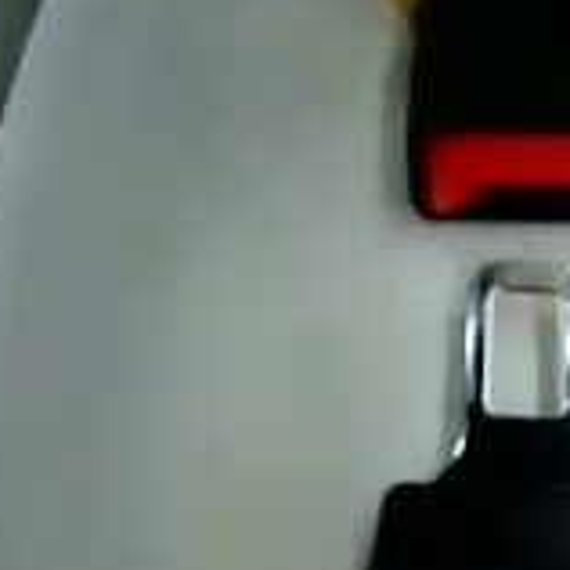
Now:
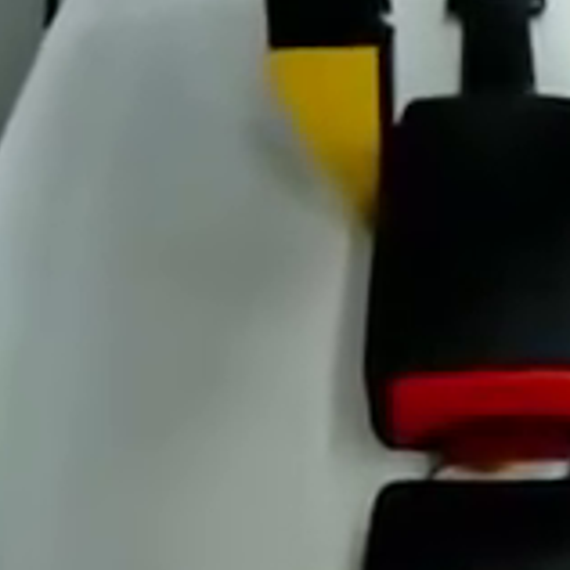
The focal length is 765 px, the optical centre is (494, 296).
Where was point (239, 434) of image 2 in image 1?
[287, 210]
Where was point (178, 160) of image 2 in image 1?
out of view
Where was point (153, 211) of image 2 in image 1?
[204, 29]
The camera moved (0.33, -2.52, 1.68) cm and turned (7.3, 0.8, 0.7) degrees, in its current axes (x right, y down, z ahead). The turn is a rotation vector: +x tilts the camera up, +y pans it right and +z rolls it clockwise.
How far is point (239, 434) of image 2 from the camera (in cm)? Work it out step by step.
In image 1: (287, 210)
Lens distortion: too large to triangulate
Depth by eye ≈ 14.5 cm
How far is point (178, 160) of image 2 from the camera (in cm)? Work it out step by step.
In image 1: out of view, so can't triangulate
Depth by eye ≈ 18.1 cm
